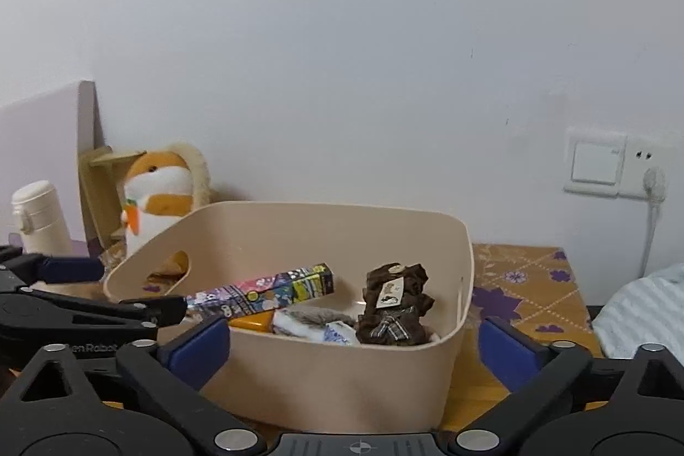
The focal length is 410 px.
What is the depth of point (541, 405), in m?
0.07
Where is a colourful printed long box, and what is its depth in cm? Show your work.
Position in the image: (259, 295)
Edge pixels: (257, 278), (265, 310)
Size in pixels = sqrt((265 - 257)^2 + (310 - 278)^2) = 33 px
Physical size: about 3.3 cm
Depth = focal length * physical size / size in pixels = 410 * 3.3 / 33 = 41.0 cm
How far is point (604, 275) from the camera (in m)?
0.56
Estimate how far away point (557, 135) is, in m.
0.50
